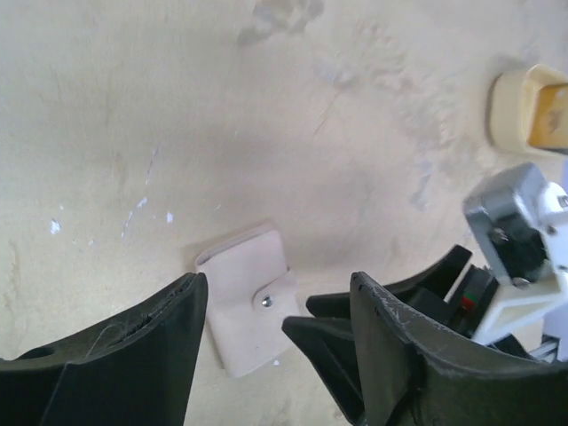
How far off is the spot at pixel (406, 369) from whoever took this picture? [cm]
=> 7.5
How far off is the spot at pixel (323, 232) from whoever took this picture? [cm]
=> 35.2
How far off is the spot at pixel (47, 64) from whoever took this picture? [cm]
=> 23.0
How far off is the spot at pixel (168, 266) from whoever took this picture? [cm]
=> 28.1
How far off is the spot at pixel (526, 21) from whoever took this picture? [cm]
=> 49.3
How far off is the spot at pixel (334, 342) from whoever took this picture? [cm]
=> 22.2
